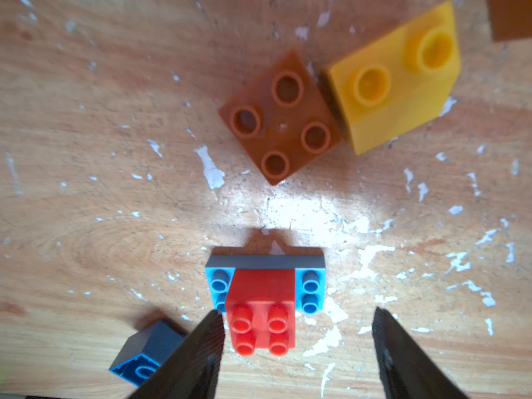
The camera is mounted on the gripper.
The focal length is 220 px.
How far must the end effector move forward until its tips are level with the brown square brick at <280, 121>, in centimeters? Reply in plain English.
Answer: Depth-wise, along the approach, the brown square brick at <280, 121> lies in front of the fingers by 1.4 centimeters.
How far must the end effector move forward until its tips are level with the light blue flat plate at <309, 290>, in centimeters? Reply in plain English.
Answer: Depth-wise, along the approach, the light blue flat plate at <309, 290> lies in front of the fingers by 2.1 centimeters.
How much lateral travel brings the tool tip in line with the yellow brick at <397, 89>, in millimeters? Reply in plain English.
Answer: The arm's lateral step to align the jaws with the yellow brick at <397, 89> is 28 millimeters right.
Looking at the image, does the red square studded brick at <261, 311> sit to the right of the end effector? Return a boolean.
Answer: False
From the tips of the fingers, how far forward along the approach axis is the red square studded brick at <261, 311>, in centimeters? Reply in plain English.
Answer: The fingertips would draw even with the red square studded brick at <261, 311> after a forward move of 0.7 centimeters.
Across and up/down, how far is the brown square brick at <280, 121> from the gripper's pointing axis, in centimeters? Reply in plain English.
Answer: The in-plane displacement from the gripper axis to the brown square brick at <280, 121> amounts to 0.5 centimeters left and 7.4 centimeters up.
